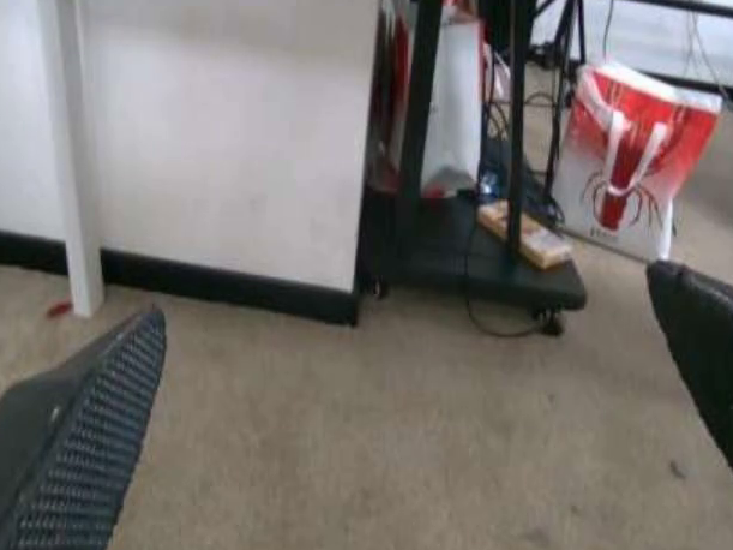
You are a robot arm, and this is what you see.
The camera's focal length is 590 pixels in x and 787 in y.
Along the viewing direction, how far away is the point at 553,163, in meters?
The point at 553,163 sits about 1.448 m away.
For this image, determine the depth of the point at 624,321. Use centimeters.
115.9 cm or so.
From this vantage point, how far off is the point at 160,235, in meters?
The camera is 0.974 m from the point at 160,235.
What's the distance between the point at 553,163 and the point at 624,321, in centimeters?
roughly 40.0 cm
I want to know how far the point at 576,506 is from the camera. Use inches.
31.0 in.
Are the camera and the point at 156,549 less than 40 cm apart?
No.
